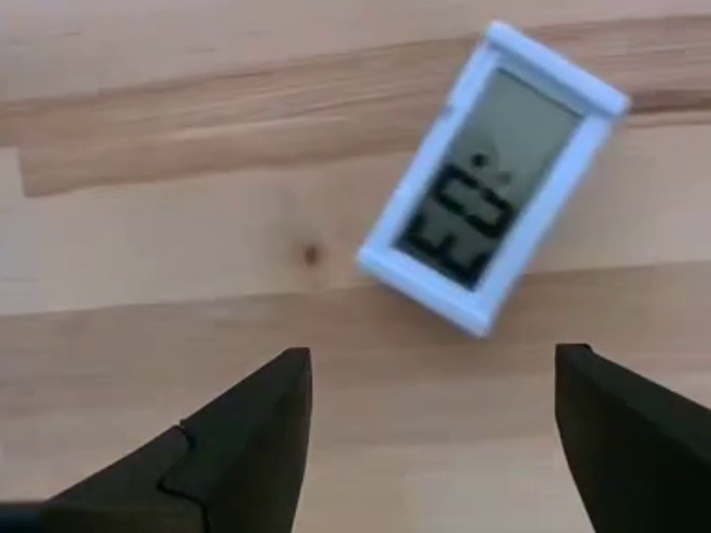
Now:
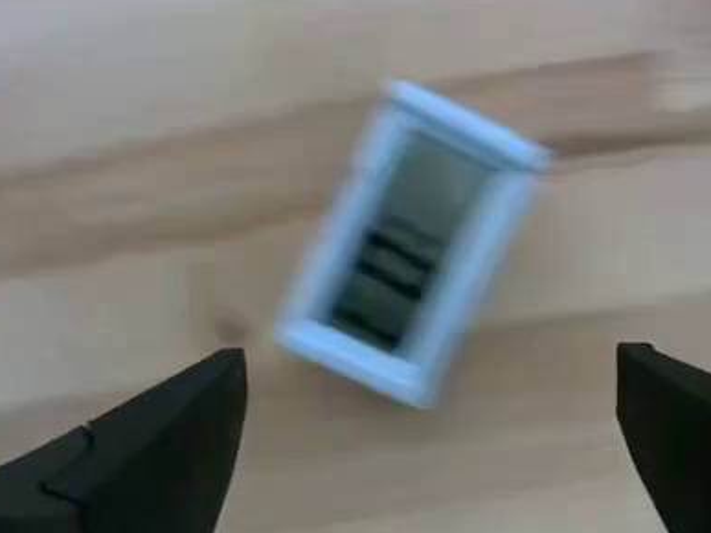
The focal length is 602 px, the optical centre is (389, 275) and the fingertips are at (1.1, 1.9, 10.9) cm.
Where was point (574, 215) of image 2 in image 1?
[652, 169]
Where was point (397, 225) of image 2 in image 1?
[481, 163]
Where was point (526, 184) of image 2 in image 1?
[606, 132]
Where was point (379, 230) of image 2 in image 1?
[463, 166]
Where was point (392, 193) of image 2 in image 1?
[477, 131]
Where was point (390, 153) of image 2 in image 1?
[482, 92]
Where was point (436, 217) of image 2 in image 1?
[520, 159]
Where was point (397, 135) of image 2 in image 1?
[490, 74]
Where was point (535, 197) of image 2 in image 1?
[615, 146]
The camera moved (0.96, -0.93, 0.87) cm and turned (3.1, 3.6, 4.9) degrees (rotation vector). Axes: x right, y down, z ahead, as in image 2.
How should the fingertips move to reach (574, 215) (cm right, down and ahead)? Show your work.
Match in image 1: (652, 169)
Lens distortion: small
Without the rotation = (652, 169) rotated by (-3.1, -3.6, -4.9) degrees = (598, 185)
Shift in y = 185 − 215 = -30 px
Pixels from centre = 185 − 275 = -90 px
Depth = (focal length × move down − pixels from centre × move ahead) ÷ shift = (602 × (-0.93) − (-90) × 0.87) ÷ (-30) = (-559.86 − (-78.3)) ÷ (-30) = -481.56 ÷ (-30) = 16.1 cm
Right of the camera = (x − centre x) × depth ÷ focal length = (574 − 389) × 16.1 ÷ 602 = 4.9 cm
Down from the camera = (y − centre y) × depth ÷ focal length = (215 − 275) × 16.1 ÷ 602 = -1.6 cm
From the fingertips = (right, down, depth) − fingertips = (4.9, -1.6, 16.1) − (1.1, 1.9, 10.9) = (3.8, -3.5, 5.2) cm
Between the fingers? no
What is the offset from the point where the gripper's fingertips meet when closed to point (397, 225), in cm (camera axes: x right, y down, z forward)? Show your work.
Match in image 1: (481, 163)
Lens distortion: small
Without the rotation = (481, 163) rotated by (-3.1, -3.6, -4.9) degrees = (434, 191)
Shift in x = 434 − 397 = 37 px
Pixels from centre = 434 − 389 = 45 px
Depth = (focal length × move right − pixels from centre × move ahead) ÷ shift = (602 × 0.96 − 45 × 0.87) ÷ 37 = (577.92 − 39.15) ÷ 37 = 538.77 ÷ 37 = 14.6 cm
Right of the camera = (x − centre x) × depth ÷ focal length = (397 − 389) × 14.6 ÷ 602 = 0.2 cm
Down from the camera = (y − centre y) × depth ÷ focal length = (225 − 275) × 14.6 ÷ 602 = -1.2 cm
From the fingertips = (right, down, depth) − fingertips = (0.2, -1.2, 14.6) − (1.1, 1.9, 10.9) = (-0.9, -3.1, 3.7) cm
Between the fingers? no
